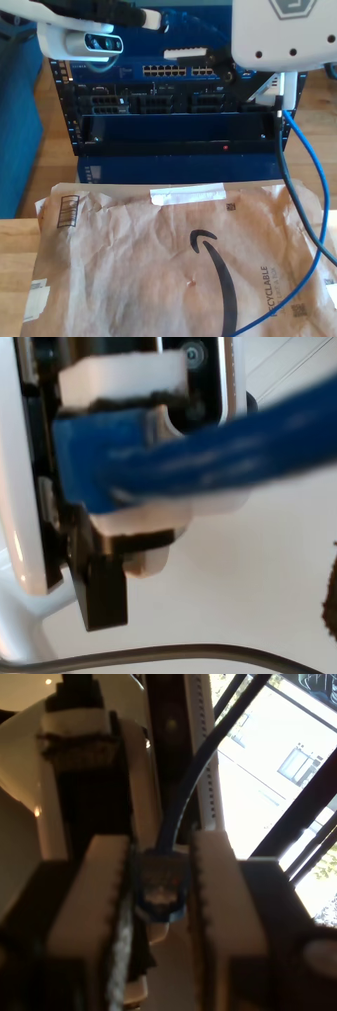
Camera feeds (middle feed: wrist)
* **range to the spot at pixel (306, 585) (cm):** 134
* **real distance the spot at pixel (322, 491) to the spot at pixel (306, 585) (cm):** 22
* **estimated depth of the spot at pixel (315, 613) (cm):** 133
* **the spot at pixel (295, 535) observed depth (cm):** 138
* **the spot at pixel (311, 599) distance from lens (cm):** 134
